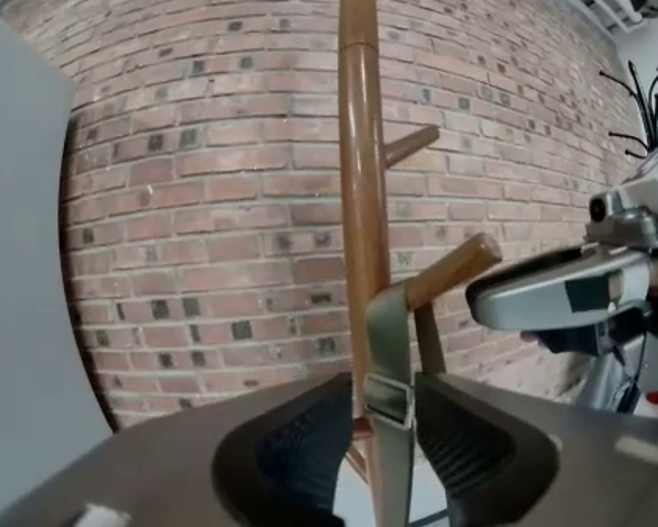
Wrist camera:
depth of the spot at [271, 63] The camera is 0.438 m from the spot at [271, 63].
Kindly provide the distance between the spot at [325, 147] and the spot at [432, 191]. roughly 0.259 m
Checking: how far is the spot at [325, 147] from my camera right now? 0.468 m, roughly.
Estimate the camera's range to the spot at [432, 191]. The camera is 0.495 m from the spot at [432, 191].
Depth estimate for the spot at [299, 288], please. Approximately 0.498 m.
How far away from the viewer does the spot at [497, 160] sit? Roughly 0.497 m from the viewpoint.
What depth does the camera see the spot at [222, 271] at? Close to 0.481 m.
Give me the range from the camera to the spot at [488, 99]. It's about 0.475 m away.
